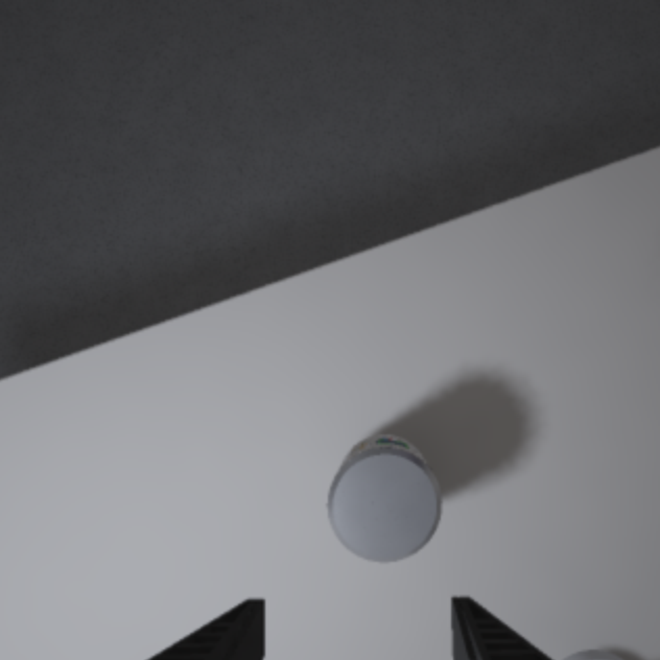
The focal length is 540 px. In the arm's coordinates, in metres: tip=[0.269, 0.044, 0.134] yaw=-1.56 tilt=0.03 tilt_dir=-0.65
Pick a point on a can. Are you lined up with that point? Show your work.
Can: at (385, 500)
Spot straight below the gripper: (369, 501)
Offset right in the picture ≈ 0.009 m
Offset up in the picture ≈ 0.001 m
Picture right, in the arm's axes = (cos(yaw), sin(yaw)) = (cos(-1.56), sin(-1.56)) = (0.011, -1.000)
Picture up, in the arm's axes = (-sin(yaw), cos(yaw)) = (1.000, 0.011)
Move = offset right × picture right + offset up × picture up = 0.009 × (0.011, -1.000) + 0.001 × (1.000, 0.011) = (0.001, -0.009) m
New position = tip + move = (0.269, 0.044) + (0.001, -0.009) = (0.270, 0.035) m
Length of the move = √(0.001² + (-0.009)²) = 0.009 m
Lined up (within 0.02 m)? 0.009 < 0.02, so yes
